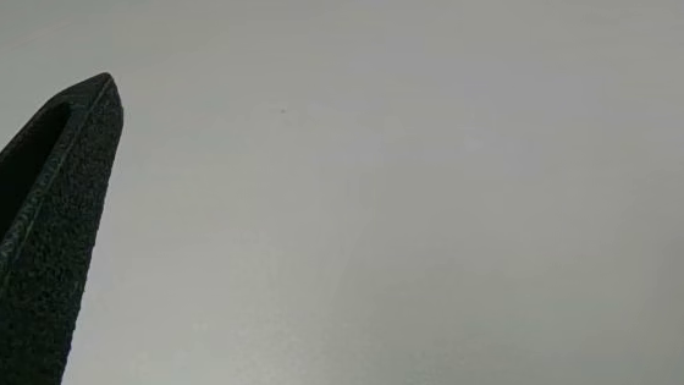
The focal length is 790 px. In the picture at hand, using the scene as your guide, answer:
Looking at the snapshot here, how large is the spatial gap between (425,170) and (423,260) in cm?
4.2

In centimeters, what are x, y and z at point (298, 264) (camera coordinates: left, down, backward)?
(1.5, 2.5, -27.9)

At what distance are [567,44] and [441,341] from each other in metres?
0.154

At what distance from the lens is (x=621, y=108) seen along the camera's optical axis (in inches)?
11.88

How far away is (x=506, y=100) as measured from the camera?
316mm

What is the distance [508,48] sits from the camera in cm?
33.8

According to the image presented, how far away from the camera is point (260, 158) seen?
319 millimetres

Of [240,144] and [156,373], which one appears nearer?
[156,373]

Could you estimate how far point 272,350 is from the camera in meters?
0.258

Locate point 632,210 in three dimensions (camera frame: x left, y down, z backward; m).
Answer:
(-0.100, 0.006, -0.268)

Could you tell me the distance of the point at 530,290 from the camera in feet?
0.837

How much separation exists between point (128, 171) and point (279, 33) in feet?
0.327

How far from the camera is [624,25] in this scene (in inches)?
13.24

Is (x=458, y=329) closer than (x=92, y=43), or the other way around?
(x=458, y=329)

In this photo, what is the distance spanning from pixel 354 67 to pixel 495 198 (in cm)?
9.9

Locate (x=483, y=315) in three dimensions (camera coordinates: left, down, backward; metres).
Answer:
(-0.045, 0.039, -0.252)

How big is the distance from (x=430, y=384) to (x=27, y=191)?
16.6 cm

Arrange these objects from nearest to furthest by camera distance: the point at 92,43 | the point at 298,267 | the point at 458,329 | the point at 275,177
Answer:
the point at 458,329 < the point at 298,267 < the point at 275,177 < the point at 92,43

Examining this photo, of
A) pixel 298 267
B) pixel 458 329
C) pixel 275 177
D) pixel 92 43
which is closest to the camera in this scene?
pixel 458 329

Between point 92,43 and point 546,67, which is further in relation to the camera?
point 92,43

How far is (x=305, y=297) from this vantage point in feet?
0.886

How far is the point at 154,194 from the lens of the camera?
31.5 cm

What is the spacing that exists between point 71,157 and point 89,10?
1.124ft
